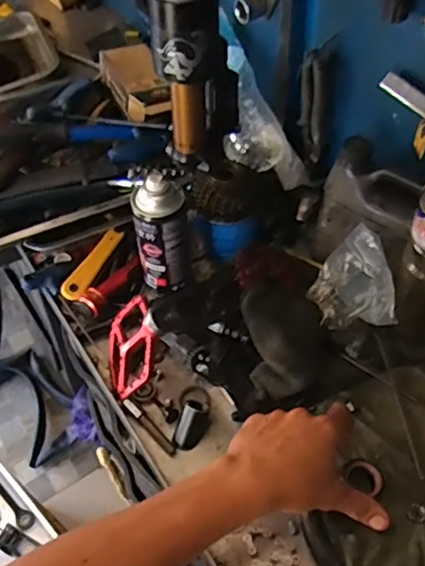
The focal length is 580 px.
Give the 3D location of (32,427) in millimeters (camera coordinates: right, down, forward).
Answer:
(-497, 400, 1615)

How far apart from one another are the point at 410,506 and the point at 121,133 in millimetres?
617

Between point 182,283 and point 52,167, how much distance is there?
0.255 meters

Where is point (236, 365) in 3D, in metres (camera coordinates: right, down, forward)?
(0.029, 0.099, 0.695)

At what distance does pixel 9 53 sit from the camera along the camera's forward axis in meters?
1.235

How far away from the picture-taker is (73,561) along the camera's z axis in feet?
1.278

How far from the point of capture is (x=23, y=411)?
166.7 cm

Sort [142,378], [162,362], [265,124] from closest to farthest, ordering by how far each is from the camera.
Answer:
[142,378] → [162,362] → [265,124]

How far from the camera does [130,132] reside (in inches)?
33.23

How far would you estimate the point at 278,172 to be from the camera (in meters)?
0.853

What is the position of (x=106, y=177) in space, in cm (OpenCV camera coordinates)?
(-14.3, -14.3, 79.3)

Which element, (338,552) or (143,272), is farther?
(143,272)

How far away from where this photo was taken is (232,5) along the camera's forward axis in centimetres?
82.1

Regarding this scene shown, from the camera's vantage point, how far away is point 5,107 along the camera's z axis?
0.941 meters

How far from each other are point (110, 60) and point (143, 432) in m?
0.560

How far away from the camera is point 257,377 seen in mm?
668

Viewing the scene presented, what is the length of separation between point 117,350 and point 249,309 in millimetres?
173

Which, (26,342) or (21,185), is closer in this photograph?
(21,185)

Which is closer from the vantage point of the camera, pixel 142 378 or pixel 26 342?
pixel 142 378

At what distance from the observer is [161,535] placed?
1.339ft

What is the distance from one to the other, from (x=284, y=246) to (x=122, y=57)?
0.376m

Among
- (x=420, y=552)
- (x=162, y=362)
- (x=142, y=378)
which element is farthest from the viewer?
(x=162, y=362)

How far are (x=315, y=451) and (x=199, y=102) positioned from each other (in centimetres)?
32.4
